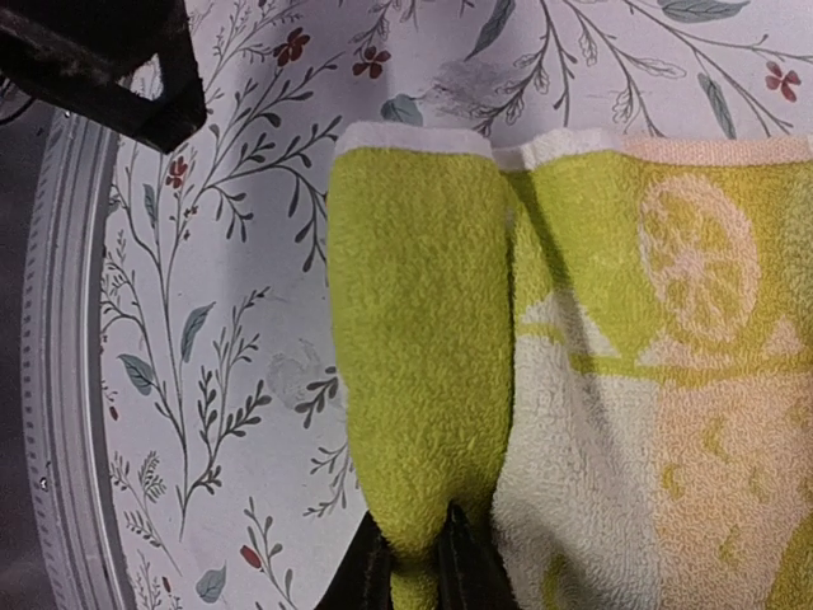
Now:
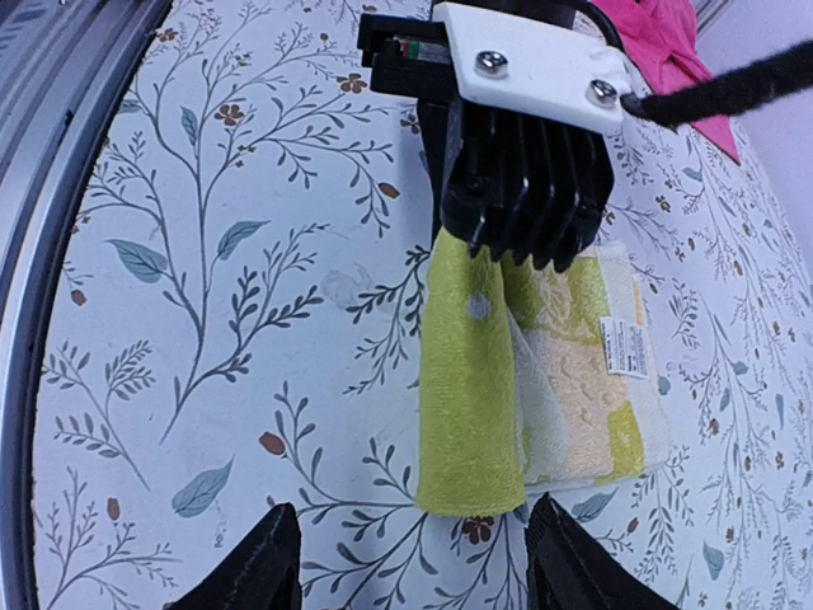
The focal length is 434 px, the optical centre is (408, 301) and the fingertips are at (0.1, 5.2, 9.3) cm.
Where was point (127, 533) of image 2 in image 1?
[177, 603]
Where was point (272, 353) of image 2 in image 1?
[236, 466]
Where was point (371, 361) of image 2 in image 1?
[329, 477]
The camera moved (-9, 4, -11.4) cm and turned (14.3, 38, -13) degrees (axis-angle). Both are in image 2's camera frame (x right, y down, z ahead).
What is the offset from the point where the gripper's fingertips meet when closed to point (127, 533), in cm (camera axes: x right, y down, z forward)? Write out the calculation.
Same point in image 1: (177, 603)
Lens distortion: too large to triangulate
Depth ~ 12.2 cm
Right of the camera ~ -10.5 cm
Down from the camera ~ 8.6 cm
Offset = (right, down, depth) - fingertips = (-10.5, 8.6, 12.2) - (0.1, 5.2, 9.3) = (-10.6, 3.4, 2.9) cm
Is that point where the fingertips would close? no
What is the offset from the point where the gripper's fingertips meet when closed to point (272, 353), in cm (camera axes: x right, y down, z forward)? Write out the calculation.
Same point in image 1: (236, 466)
Lens distortion: large, but it mostly cancels out here
Corrected for the turn = (236, 466) rotated by (-14.3, -38, 13) degrees = (-612, 718)
Disparity in x = -612 - 272 = -884 px
Pixels from centre = -612 - 408 = -1020 px
Depth = (focal length * move right - pixels from centre * move ahead) / disparity = (434 * (-9) - (-1020) * (-11.4)) / (-884) = (-3906 - 11628) / (-884) = -15534 / (-884) = 17.6 cm
Right of the camera ~ -5.7 cm
Down from the camera ~ 2.2 cm
Offset = (right, down, depth) - fingertips = (-5.7, 2.2, 17.6) - (0.1, 5.2, 9.3) = (-5.8, -3.0, 8.3) cm
Is that point where the fingertips would close? no
